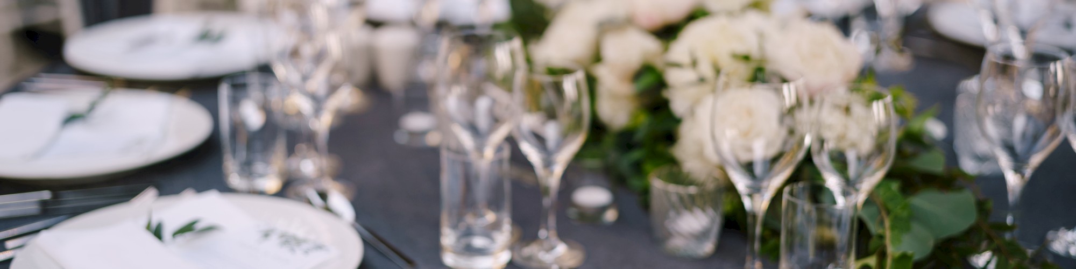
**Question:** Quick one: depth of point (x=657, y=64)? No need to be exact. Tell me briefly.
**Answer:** 126 cm, roughly.

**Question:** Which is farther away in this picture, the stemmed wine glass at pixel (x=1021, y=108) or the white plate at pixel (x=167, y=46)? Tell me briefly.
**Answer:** The white plate is more distant.

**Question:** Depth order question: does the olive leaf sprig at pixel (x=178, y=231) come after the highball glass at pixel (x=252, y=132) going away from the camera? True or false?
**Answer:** False

